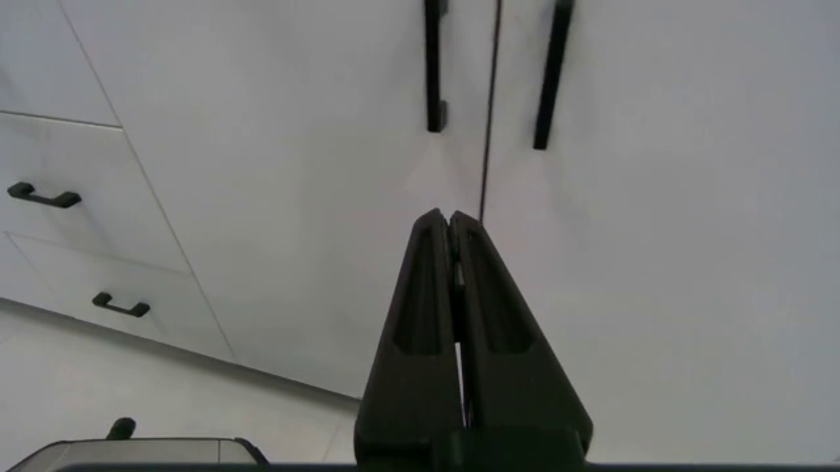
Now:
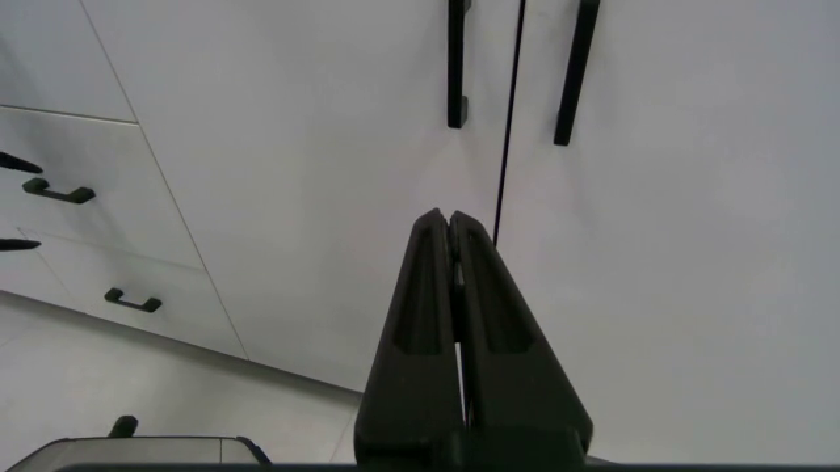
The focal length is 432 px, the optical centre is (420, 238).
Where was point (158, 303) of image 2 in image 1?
[146, 308]
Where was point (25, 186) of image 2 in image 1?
[10, 191]
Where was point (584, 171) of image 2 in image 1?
[565, 175]
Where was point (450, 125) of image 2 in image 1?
[430, 129]
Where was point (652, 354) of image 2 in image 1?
[637, 357]
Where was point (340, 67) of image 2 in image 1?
[320, 72]
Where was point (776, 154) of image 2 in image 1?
[752, 158]
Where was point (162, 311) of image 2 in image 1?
[150, 315]
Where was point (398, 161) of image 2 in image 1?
[380, 166]
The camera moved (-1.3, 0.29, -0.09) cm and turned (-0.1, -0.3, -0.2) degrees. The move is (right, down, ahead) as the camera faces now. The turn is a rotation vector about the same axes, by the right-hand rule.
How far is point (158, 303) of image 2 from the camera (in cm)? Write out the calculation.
Same point in image 1: (146, 308)
Lens distortion: small
Without the rotation = (146, 308) rotated by (0.1, 0.3, 0.2) degrees = (149, 306)
Shift in x = 149 − 158 = -9 px, too small to triangulate
Depth by eye ≈ 69.4 cm
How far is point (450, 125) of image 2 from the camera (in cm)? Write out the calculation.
Same point in image 1: (430, 129)
Lens distortion: small
Without the rotation = (430, 129) rotated by (0.1, 0.3, 0.2) degrees = (433, 128)
Shift in x = 433 − 450 = -17 px
Pixels from centre = 433 − 420 = 13 px
Depth = (focal length × move right − pixels from centre × move ahead) ÷ shift = (432 × (-1.3) − 13 × (-0.09)) ÷ (-17) = (-561.6 − (-1.17)) ÷ (-17) = -560.43 ÷ (-17) = 33.0 cm
